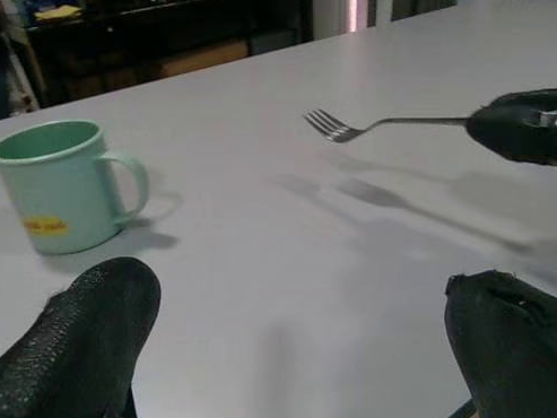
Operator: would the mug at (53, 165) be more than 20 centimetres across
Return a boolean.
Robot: False
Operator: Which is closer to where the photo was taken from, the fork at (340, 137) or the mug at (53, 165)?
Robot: That would be the mug.
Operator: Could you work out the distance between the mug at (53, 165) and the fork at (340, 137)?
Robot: Looks like 10.2 inches.
